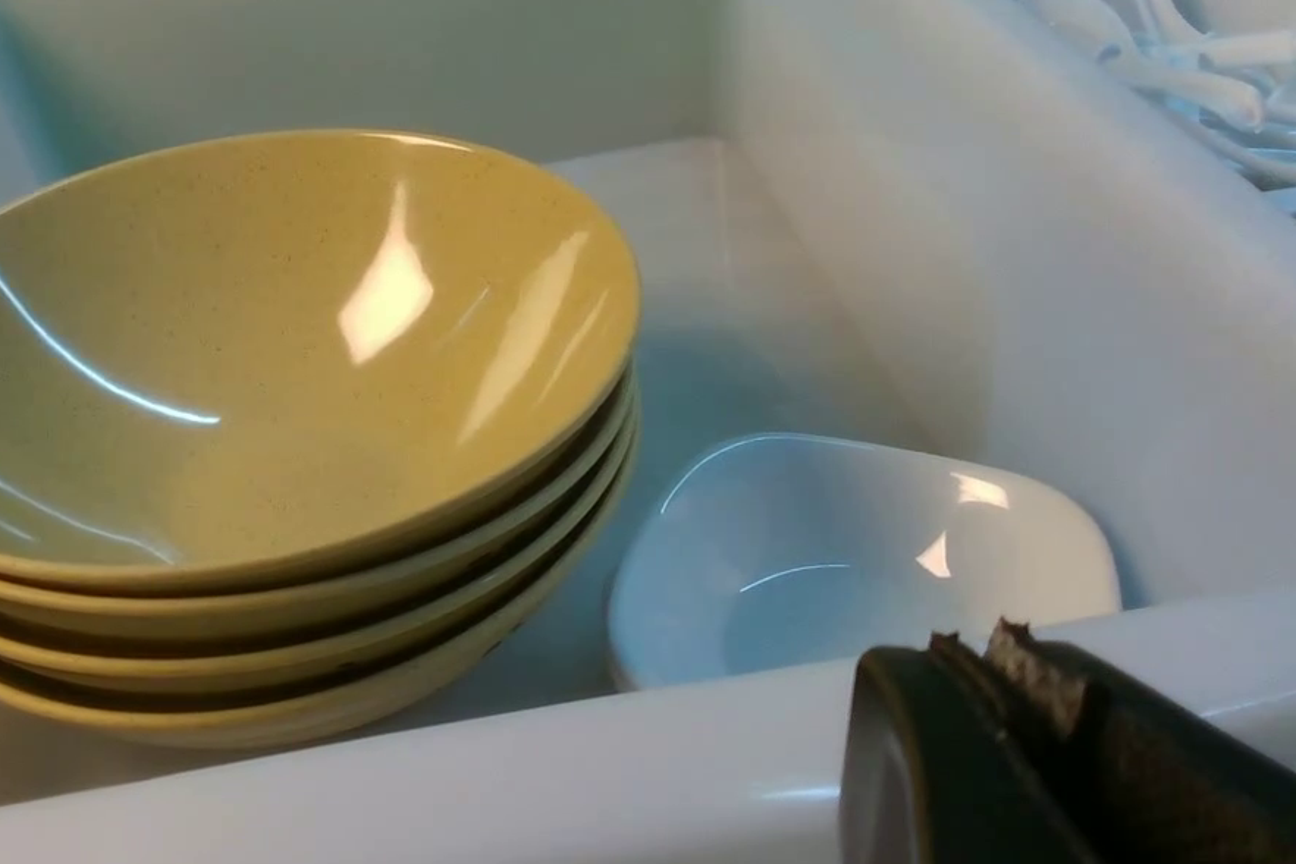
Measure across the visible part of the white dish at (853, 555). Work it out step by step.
Physical size ~ 12.8 cm
Opposite edges: (620, 572), (1085, 513)
Size in pixels = sqrt((1085 - 620)**2 + (572 - 513)**2) = 469 px
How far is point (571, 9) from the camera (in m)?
0.63
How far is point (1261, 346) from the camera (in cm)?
29.9
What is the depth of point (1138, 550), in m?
0.35
